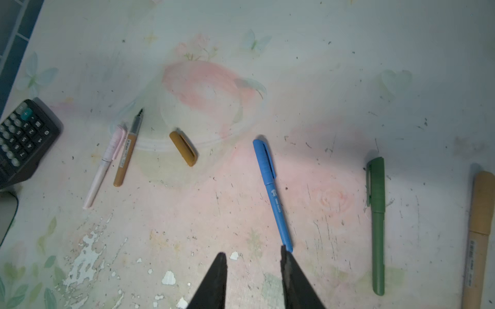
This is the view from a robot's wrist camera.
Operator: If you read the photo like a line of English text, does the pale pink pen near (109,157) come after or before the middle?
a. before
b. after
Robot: a
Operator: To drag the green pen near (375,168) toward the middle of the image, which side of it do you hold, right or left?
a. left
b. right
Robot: a
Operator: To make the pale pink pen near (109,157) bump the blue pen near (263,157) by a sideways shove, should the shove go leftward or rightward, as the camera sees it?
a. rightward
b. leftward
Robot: a
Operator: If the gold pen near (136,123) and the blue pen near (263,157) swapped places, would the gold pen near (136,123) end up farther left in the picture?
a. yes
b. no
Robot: b
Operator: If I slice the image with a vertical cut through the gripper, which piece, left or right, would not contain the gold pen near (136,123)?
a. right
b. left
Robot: a
